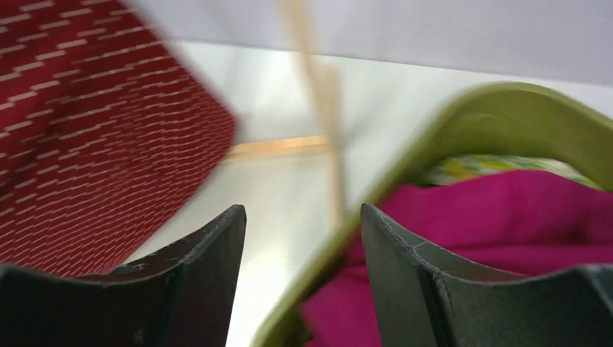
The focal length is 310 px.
Ignoring left-right and up-down, how far ahead of the fingers along the gripper's axis is the fabric at 118,130?
[A] 20 millimetres
[B] 126 millimetres
[C] 37 millimetres
[D] 68 millimetres
B
Forward distance along the approach axis, fingertips to the olive-green basket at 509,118?
[A] 53 millimetres
[B] 90 millimetres
[C] 261 millimetres
[D] 154 millimetres
D
Left or right of the gripper: the fabric at 118,130?
[A] right
[B] left
B
How far do I need to slide sideways to line up with the olive-green basket?
[A] 203 millimetres to the left
[B] 203 millimetres to the right
B
